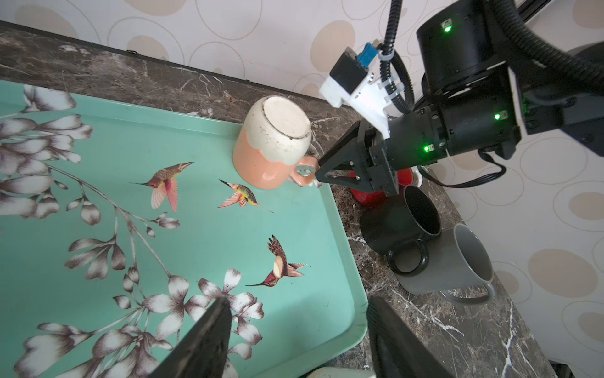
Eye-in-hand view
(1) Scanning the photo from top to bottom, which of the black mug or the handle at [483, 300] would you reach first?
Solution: the black mug
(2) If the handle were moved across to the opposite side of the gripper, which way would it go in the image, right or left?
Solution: left
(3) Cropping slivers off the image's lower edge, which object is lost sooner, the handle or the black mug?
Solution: the handle
